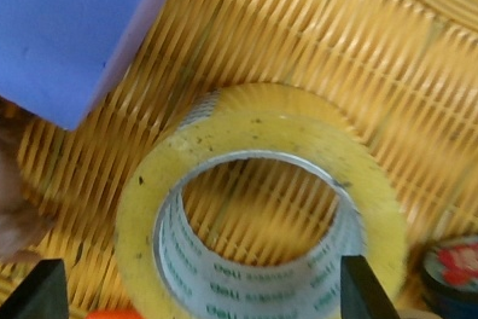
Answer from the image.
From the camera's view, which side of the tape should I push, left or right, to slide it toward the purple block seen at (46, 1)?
right
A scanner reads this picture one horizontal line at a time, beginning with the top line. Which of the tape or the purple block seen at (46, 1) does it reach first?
the purple block
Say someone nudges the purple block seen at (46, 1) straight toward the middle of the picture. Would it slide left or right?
right
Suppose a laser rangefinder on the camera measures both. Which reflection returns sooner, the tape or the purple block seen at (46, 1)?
the purple block
